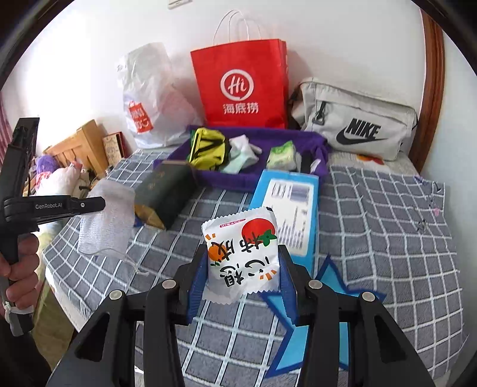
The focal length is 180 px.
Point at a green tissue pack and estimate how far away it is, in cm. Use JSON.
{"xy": [282, 155], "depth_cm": 34.2}
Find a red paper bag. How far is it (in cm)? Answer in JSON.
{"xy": [241, 86], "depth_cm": 39.0}
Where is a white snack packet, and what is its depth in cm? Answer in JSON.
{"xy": [241, 253], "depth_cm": 11.3}
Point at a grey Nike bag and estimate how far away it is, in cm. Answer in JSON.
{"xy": [357, 125], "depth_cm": 34.7}
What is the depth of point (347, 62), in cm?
34.5
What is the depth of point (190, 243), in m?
0.273
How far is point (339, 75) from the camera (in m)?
0.383
